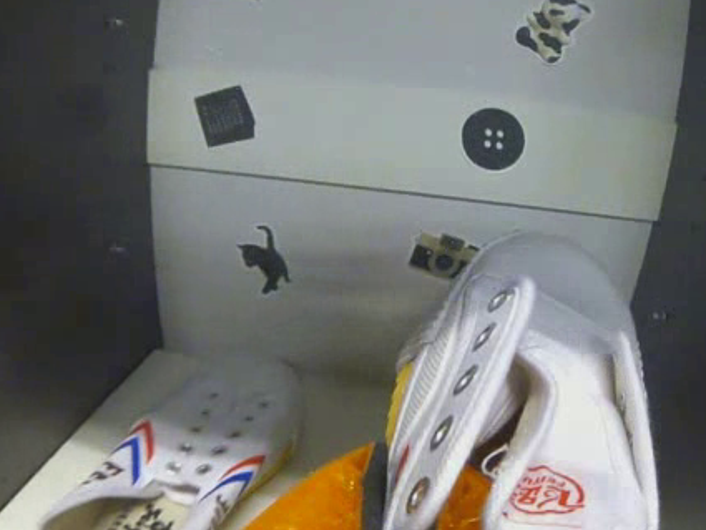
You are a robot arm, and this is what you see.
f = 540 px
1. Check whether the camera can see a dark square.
Yes
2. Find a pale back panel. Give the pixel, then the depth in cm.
(421,42), 30.4 cm
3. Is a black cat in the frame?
Yes
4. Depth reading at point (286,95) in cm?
32.9
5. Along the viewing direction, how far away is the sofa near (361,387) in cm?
Not in this picture
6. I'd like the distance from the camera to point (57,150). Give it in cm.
25.9
